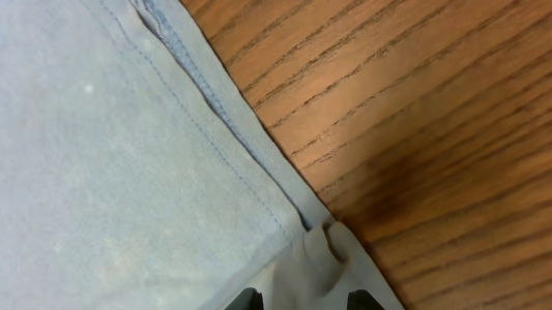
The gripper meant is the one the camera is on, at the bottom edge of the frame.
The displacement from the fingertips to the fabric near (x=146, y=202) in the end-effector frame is 6.7 cm to the left, 0.5 cm up and 5.5 cm forward.
